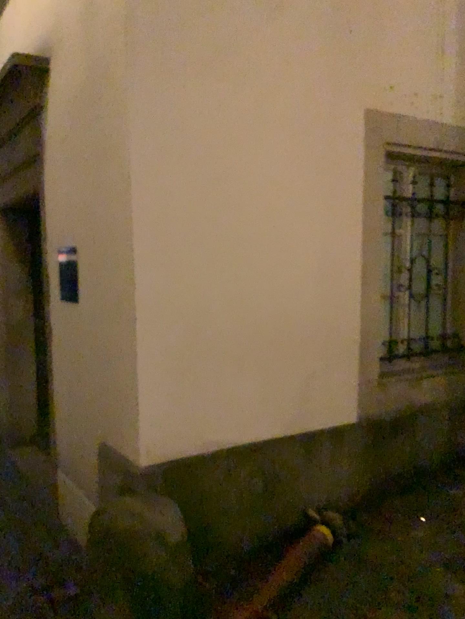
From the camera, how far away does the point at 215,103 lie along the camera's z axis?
2.13m

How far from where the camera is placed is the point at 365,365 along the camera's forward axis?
271 cm

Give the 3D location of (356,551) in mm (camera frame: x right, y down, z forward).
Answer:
(559, 1118, 2342)

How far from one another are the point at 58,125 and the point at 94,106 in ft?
1.79

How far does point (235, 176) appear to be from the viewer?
2.20 meters

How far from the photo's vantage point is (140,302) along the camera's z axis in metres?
2.04

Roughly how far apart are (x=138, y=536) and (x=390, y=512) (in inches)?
54.3

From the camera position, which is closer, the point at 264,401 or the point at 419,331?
the point at 264,401

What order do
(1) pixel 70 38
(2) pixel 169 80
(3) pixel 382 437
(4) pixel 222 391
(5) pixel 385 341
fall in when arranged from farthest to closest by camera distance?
(5) pixel 385 341, (3) pixel 382 437, (1) pixel 70 38, (4) pixel 222 391, (2) pixel 169 80

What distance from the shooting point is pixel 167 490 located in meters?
2.14

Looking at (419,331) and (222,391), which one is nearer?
(222,391)

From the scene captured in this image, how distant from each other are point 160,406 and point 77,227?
1017mm

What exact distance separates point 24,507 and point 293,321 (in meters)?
2.10

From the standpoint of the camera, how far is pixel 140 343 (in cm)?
206

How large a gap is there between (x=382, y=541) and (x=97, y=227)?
1943mm

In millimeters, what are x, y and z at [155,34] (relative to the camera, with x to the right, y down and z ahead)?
(-292, -1026, 1988)

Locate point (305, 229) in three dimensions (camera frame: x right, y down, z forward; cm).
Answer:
(34, -34, 241)

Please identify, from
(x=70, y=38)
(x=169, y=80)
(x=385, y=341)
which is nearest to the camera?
(x=169, y=80)

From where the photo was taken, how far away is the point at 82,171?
2.45 metres

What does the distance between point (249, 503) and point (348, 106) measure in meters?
1.90

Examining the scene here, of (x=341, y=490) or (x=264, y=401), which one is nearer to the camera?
(x=264, y=401)

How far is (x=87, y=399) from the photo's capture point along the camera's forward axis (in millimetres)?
2582

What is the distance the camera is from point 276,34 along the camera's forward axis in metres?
2.24
